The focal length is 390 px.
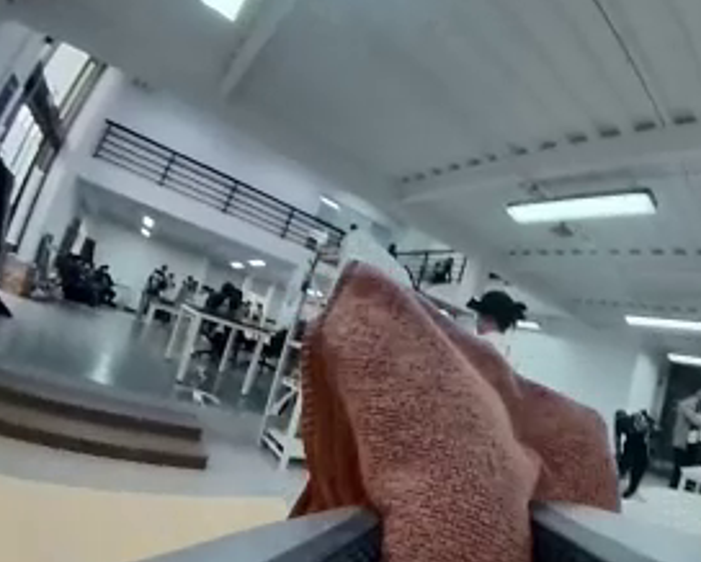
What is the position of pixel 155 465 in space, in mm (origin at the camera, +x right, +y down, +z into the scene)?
(-1318, 1159, 2371)

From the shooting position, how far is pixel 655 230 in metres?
2.713

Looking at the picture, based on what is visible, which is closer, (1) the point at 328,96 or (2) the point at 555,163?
(2) the point at 555,163

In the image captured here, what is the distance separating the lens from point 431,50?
2.019 meters

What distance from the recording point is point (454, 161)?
310.1 centimetres

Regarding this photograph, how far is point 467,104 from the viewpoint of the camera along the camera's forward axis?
7.716 ft

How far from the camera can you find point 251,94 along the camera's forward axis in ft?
10.346

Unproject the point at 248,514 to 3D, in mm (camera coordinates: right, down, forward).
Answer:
(-236, 487, 761)

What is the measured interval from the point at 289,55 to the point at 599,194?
2.245 m

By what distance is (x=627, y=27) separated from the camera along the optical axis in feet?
4.208

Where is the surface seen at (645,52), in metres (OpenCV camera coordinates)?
(1.293, -1.118, 1.346)

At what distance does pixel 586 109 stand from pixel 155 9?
2.836 meters

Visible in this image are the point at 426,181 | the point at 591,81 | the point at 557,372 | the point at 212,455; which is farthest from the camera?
the point at 557,372

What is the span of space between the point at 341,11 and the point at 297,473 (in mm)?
3117

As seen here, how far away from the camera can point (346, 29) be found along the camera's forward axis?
2.107m

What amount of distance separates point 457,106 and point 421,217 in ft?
5.547

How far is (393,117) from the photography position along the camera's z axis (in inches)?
111.70

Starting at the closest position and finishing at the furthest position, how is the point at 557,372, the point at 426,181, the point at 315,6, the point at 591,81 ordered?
the point at 591,81, the point at 315,6, the point at 426,181, the point at 557,372

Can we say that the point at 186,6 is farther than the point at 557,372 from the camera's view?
No

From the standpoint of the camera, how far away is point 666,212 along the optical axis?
240.4 cm

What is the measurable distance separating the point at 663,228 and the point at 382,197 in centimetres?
262.5

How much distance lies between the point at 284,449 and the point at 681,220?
3643 mm

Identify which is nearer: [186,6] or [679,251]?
[186,6]
